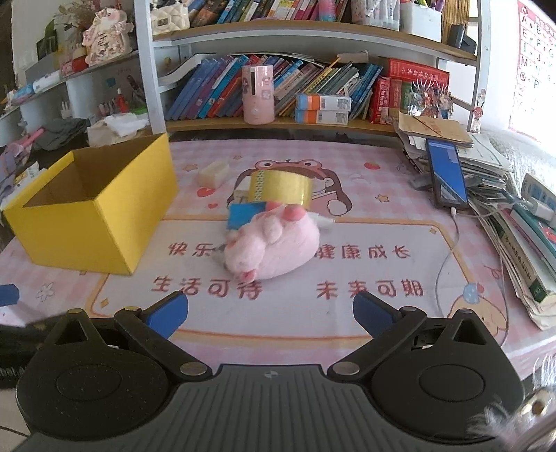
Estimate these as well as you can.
Question: What distance separates the pink plush pig at (275, 243) from the camera (inches)?
Answer: 10.6 inches

Question: What's the spatial distance between the cream block at (214, 172) and the pink cylinder at (257, 94) (inches)?
Answer: 11.5 inches

Question: How much further from the camera does the phone at (447, 172) appear to be than the yellow tape roll at (281, 188) (inches)?
Answer: 3.3 inches

Question: Find the distance between the spot at (409, 160) and the open yellow cardboard box at (94, 223). Answer in inches.
Answer: 26.5 inches

Question: Distance of the spot at (107, 99) from the lens (inches)?
Answer: 34.5 inches

